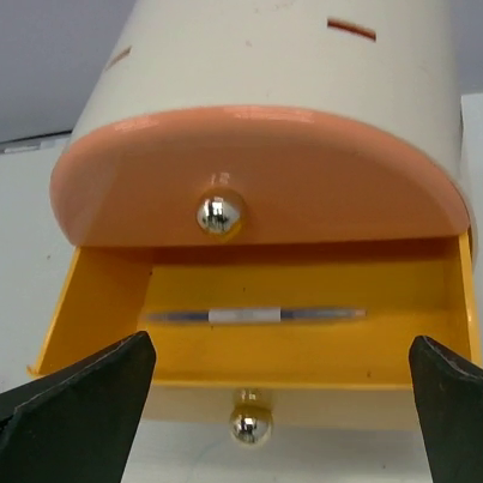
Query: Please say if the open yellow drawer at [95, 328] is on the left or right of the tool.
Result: left
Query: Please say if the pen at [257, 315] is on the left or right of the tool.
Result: left
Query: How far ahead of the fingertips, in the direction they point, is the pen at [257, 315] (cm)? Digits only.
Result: 10.1
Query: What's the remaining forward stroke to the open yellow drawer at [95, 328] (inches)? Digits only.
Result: 3.1
